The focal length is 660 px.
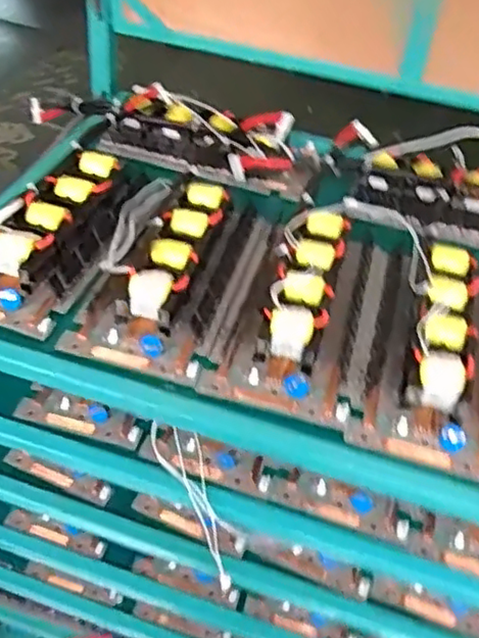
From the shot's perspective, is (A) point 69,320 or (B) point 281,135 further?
(B) point 281,135

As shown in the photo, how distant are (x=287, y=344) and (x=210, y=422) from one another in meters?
0.10

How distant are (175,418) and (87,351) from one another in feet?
0.35

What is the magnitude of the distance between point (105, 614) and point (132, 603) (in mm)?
66

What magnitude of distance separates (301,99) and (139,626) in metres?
1.37

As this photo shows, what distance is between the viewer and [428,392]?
0.58m

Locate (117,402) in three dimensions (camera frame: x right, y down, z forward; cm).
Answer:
(-10.8, 7.3, 59.2)

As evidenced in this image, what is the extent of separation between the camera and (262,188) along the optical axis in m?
0.86

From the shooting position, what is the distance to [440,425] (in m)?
0.59

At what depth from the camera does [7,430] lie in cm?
69.0

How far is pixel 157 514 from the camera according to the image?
0.77 metres

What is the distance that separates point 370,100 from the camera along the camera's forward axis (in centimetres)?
186.8

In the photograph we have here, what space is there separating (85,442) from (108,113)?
41.3 cm

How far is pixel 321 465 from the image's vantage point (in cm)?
57.7

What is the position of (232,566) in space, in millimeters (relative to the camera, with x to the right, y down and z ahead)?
(-8, 270, 742)

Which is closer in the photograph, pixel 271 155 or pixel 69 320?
pixel 69 320

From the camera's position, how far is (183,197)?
0.79 meters

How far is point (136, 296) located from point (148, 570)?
0.39 meters

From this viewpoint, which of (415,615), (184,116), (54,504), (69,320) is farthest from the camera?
(184,116)

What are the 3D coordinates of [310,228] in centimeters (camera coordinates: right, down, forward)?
(8.0, -10.3, 73.6)

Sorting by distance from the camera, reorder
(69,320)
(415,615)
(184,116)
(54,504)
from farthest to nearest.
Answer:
(184,116), (54,504), (415,615), (69,320)

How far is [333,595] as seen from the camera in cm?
73.4

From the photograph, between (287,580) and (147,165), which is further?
(147,165)
